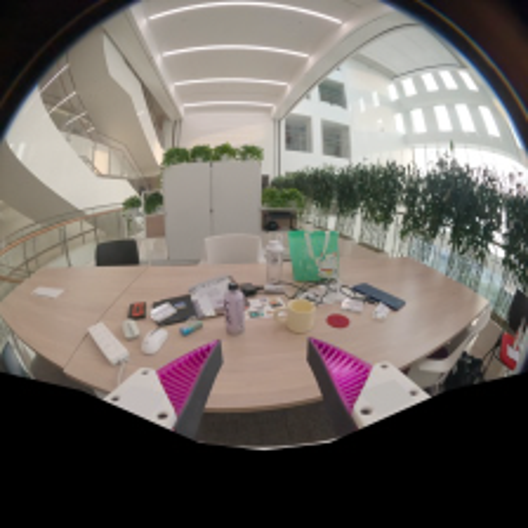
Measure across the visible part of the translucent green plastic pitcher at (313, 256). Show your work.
True size ≈ 24.6 cm
Opposite edges: (291, 256), (338, 256)
Size in pixels = 338 − 291 = 47 px
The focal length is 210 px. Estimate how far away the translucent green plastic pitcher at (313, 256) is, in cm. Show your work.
Distance from the camera = focal length × true size ÷ size in pixels = 210 × 24.6 ÷ 47 = 109.9 cm
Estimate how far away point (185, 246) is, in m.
3.220
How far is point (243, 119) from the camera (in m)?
6.828
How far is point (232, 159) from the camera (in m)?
3.062
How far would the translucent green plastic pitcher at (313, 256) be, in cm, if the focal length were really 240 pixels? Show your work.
Distance from the camera = focal length × true size ÷ size in pixels = 240 × 24.6 ÷ 47 = 125.6 cm
